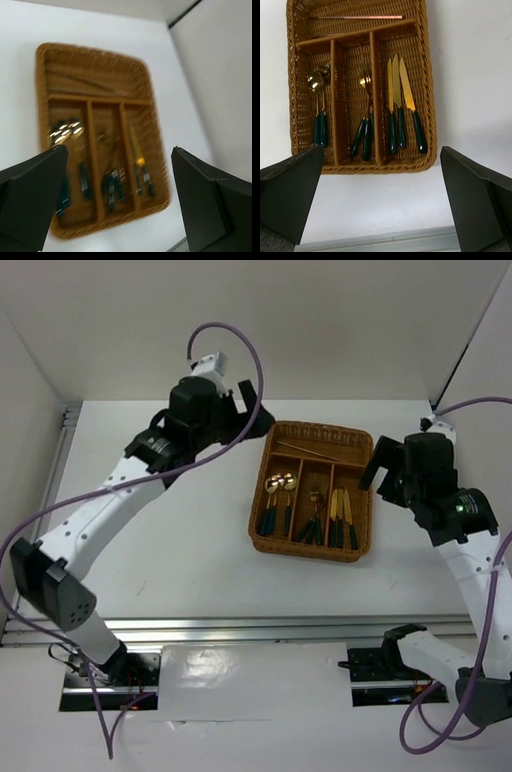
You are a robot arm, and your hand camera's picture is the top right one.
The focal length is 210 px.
What's the lateral misalignment of the forks located at (368, 139) relative to the jaws?
a) 1.5 inches left b) 1.5 inches right
a) 1.5 inches left
What's the lateral misalignment of the chopsticks located at (355, 17) relative to the jaws?
a) 2.8 inches right b) 2.8 inches left
b) 2.8 inches left
What's the lateral misalignment of the spoons located at (317, 84) relative to the jaws?
a) 6.1 inches left b) 6.1 inches right
a) 6.1 inches left
What forward distance along the gripper's axis separates the fingertips from the forks located at (368, 139)?
a) 6.6 inches b) 20.5 inches c) 11.6 inches d) 3.7 inches
a) 6.6 inches
